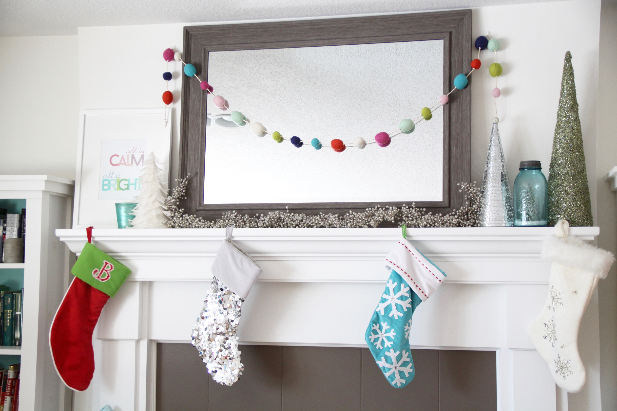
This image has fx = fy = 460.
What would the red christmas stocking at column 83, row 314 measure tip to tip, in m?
0.50 m
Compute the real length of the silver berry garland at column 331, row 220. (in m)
0.96 m
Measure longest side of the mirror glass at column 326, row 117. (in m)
0.78 m
